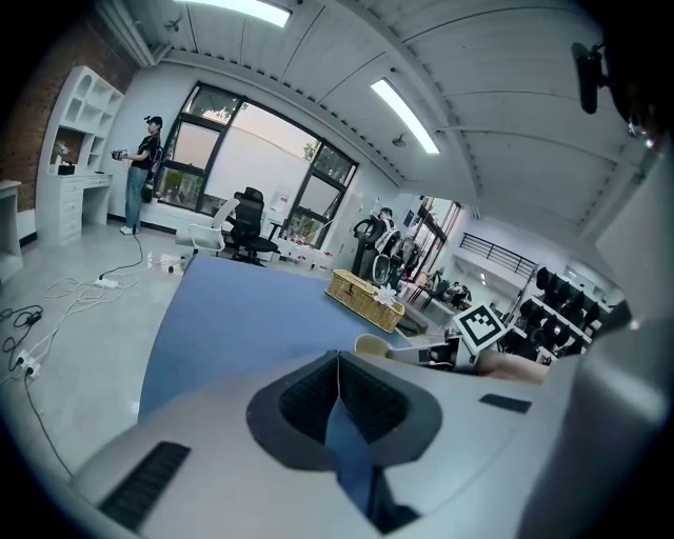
> How far is the spot at pixel (271, 266) away from the spot at pixel (218, 185) in centimetres? Answer in a sentence.
The spot at pixel (271, 266) and the spot at pixel (218, 185) sit about 176 cm from each other.
> What depth would a depth sensor at the camera report for the spot at pixel (273, 353) in centimetres? Answer in a sentence.
The distance between the lens and the spot at pixel (273, 353) is 28 cm.
> Of the spot at pixel (218, 185) and the spot at pixel (477, 310), which is a longer way from the camera? Answer in a sentence.
Of the spot at pixel (218, 185) and the spot at pixel (477, 310), the camera is farther from the spot at pixel (218, 185).
> Roughly how far is the spot at pixel (273, 353) from the spot at pixel (352, 243) in the actual scene in centimetres? Answer in a sentence.
The direct distance between the spot at pixel (273, 353) and the spot at pixel (352, 243) works out to 306 cm.
> What's the range from the camera to the spot at pixel (325, 163) in centimetres? Answer in a sentence.
The z-distance from the camera to the spot at pixel (325, 163) is 293 cm.
> Order the spot at pixel (352, 243) and the spot at pixel (271, 266) by distance to the camera: which is closest? Answer in a sentence.
Depth-wise, of the spot at pixel (352, 243) and the spot at pixel (271, 266), the nearer is the spot at pixel (271, 266).
